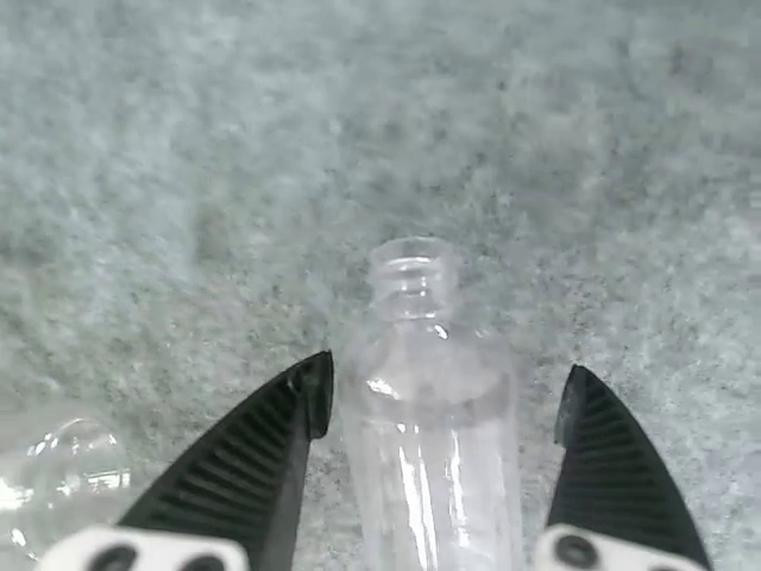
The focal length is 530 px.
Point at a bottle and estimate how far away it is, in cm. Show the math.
Position in the image: (426, 381)
Edges: (339, 408), (515, 402)
Size in pixels = √((515 − 339)² + (408 − 402)²) = 176 px
Actual size ≈ 4.9 cm
Distance from the camera = focal length × actual size ÷ size in pixels = 530 × 4.9 ÷ 176 = 14.8 cm
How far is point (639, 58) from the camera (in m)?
0.12
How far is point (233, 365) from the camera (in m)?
0.15
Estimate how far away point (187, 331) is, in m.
0.14
